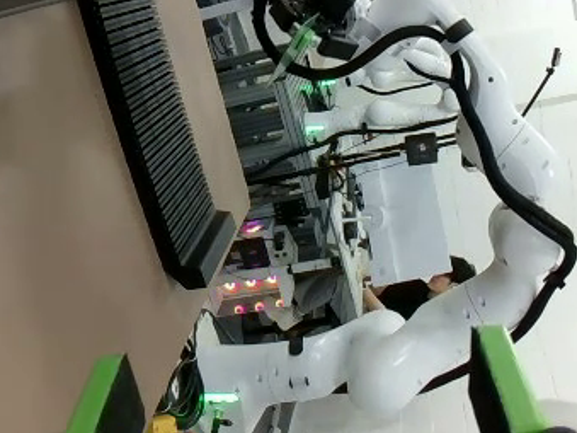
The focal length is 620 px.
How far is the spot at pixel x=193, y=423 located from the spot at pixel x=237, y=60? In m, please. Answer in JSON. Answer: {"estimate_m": 2.39}
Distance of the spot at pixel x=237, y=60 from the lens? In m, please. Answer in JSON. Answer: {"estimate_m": 3.09}
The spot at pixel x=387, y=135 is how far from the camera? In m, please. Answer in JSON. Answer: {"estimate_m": 2.88}
